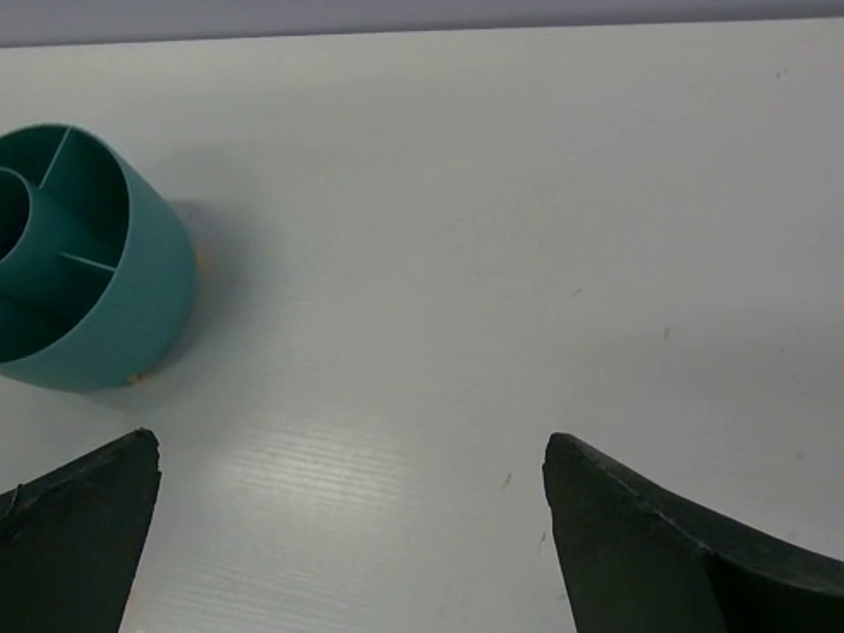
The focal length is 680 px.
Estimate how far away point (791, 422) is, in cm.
34.3
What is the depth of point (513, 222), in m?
0.408
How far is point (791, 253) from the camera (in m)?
0.365
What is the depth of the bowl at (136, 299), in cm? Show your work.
Real span ≈ 14.7 cm
Edges: (18, 380), (95, 137)
Apparent span = √((95 - 18)² + (380 - 137)²) = 255 px
Depth = focal length × real span / apparent span = 680 × 14.7 / 255 = 39.2 cm
